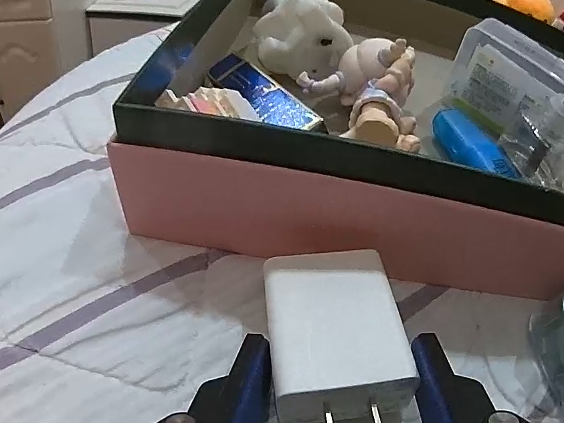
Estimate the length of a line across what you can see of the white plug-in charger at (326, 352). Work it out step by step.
Actual size ~ 3.6 cm
Edge pixels: (271, 358), (409, 345)
Size in the image = sqrt((409 - 271)**2 + (358 - 345)**2) = 139 px
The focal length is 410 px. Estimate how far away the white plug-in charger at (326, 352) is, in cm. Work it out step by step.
Distance = focal length * actual size / size in the image = 410 * 3.6 / 139 = 10.6 cm
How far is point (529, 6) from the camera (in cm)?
91.4
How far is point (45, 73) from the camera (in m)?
0.813
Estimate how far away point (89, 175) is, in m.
0.155
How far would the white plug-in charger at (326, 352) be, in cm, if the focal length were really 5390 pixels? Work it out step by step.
Distance = focal length * actual size / size in the image = 5390 * 3.6 / 139 = 139.6 cm
